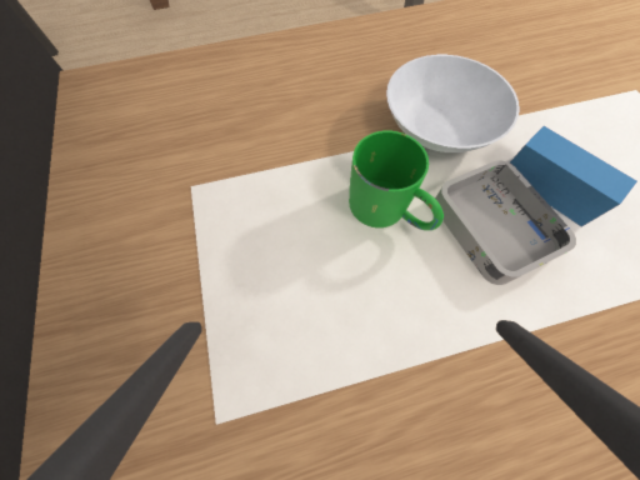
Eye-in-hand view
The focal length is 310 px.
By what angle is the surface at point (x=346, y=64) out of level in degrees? 0
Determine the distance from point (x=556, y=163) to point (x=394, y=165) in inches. 7.0
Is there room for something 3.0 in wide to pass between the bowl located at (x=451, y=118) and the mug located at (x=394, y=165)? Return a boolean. false
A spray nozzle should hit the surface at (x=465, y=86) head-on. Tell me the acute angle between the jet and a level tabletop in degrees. 42
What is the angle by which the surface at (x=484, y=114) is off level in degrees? 43
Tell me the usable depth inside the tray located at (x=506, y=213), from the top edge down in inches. 0.9
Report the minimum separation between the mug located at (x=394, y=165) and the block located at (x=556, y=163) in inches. 5.3
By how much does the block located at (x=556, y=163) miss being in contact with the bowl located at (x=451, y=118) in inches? 0.9
